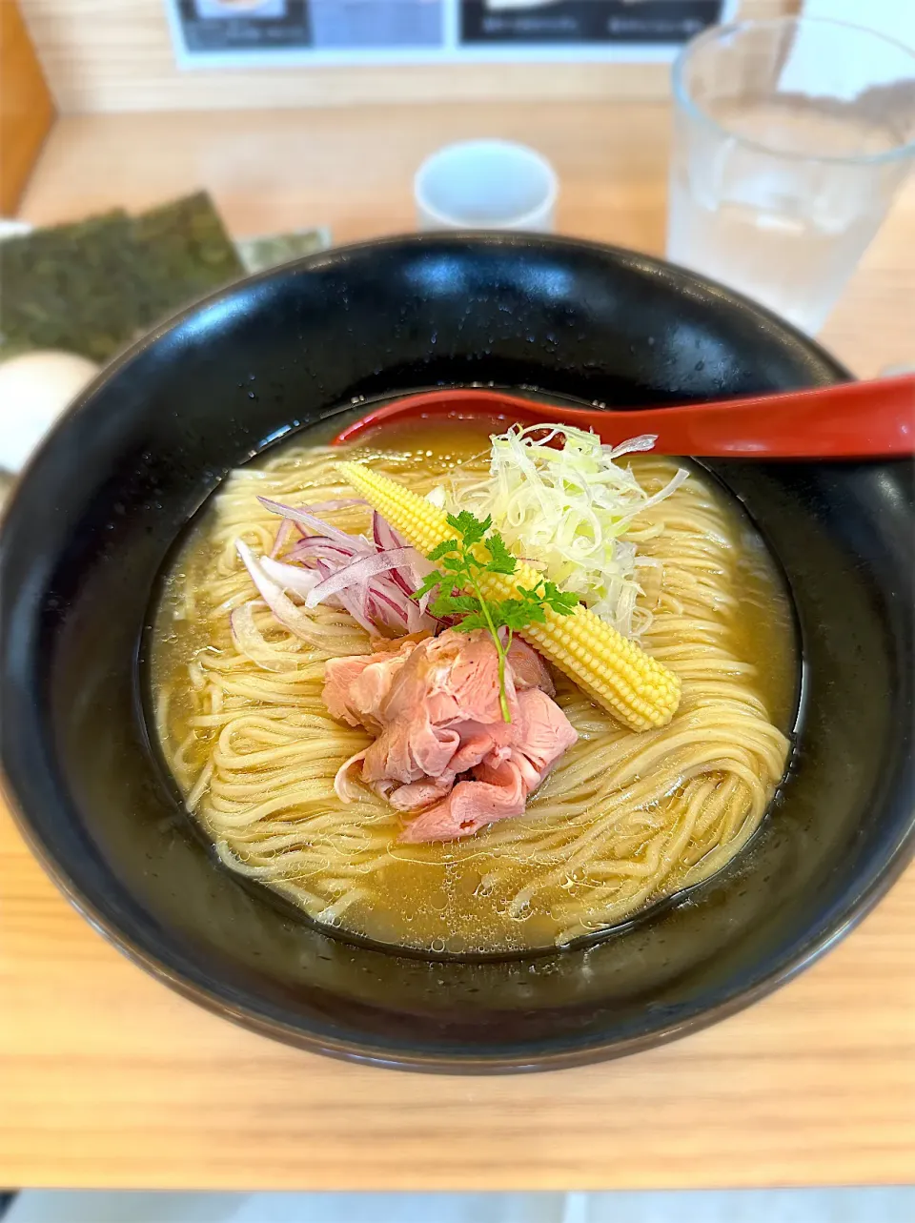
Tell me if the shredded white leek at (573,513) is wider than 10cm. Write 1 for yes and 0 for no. 0
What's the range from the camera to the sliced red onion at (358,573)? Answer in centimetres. Approximately 26.6cm
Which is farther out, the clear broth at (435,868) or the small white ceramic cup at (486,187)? The small white ceramic cup
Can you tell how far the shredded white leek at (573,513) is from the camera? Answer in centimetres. Approximately 26.3cm
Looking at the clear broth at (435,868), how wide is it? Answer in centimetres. Approximately 15.4cm
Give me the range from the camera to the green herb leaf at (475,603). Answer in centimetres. Approximately 24.3cm
